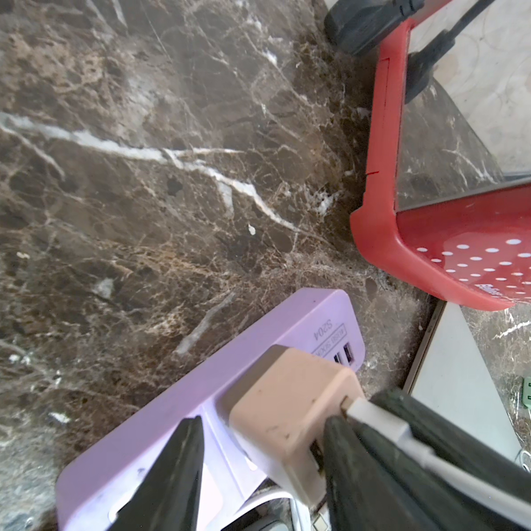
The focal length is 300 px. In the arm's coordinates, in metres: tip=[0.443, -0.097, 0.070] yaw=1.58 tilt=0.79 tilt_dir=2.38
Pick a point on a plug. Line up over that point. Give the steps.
Plug: at (300, 388)
Going straight down, the gripper lands at: (248, 425)
Error right in the image ≈ 0.018 m
Error up in the image ≈ 0.010 m
Image right, in the arm's axes = (cos(yaw), sin(yaw)) = (cos(1.58), sin(1.58)) = (-0.009, 1.000)
Image up, in the arm's axes = (-sin(yaw), cos(yaw)) = (-1.000, -0.009)
Move = error right × image right + error up × image up = 0.018 × (-0.009, 1.000) + 0.010 × (-1.000, -0.009) = (-0.010, 0.018) m
Target = tip + move = (0.443, -0.097) + (-0.010, 0.018) = (0.433, -0.079) m
Length of the move = √((-0.010)² + 0.018²) = 0.021 m
Already lined up (within 0.02 m)? 0.021 ≥ 0.02, so no
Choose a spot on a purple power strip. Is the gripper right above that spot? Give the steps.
Purple power strip: at (312, 323)
Going straight down, the gripper lands at: (248, 425)
Error right in the image ≈ 0.059 m
Error up in the image ≈ 0.025 m
Image right, in the arm's axes = (cos(yaw), sin(yaw)) = (cos(1.58), sin(1.58)) = (-0.009, 1.000)
Image up, in the arm's axes = (-sin(yaw), cos(yaw)) = (-1.000, -0.009)
Move = error right × image right + error up × image up = 0.059 × (-0.009, 1.000) + 0.025 × (-1.000, -0.009) = (-0.026, 0.059) m
Target = tip + move = (0.443, -0.097) + (-0.026, 0.059) = (0.417, -0.038) m
Length of the move = √((-0.026)² + 0.059²) = 0.064 m
Lined up (within 0.02 m)? 0.064 ≥ 0.02, so no
